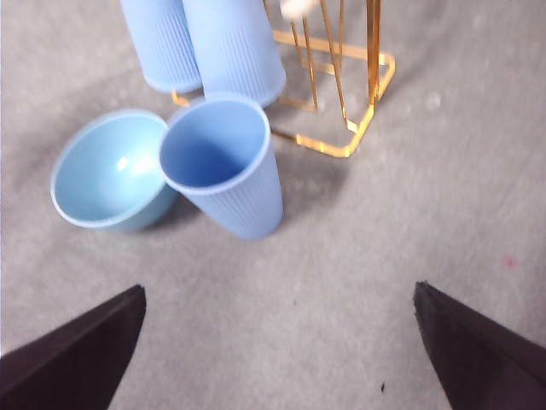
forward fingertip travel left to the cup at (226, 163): 0.223 m
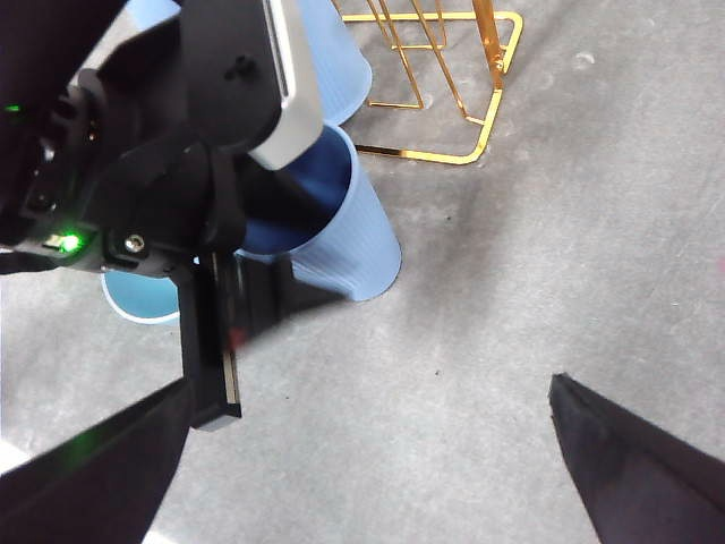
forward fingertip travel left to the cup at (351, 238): 0.148 m
